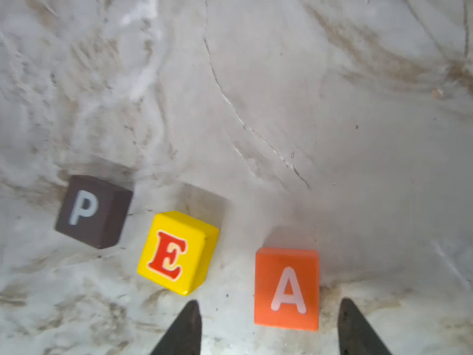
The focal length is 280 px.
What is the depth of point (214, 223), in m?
0.15
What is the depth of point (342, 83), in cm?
14.8
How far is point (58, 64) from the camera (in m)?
0.18
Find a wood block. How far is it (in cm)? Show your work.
Position in the image: (91, 220)
Opposite edges: (63, 202), (124, 221)
Apparent span = sqrt((124 - 63)^2 + (221 - 202)^2) = 64 px
Physical span: about 3.3 cm
Distance from the camera = focal length * physical span / apparent span = 280 * 3.3 / 64 = 14.4 cm
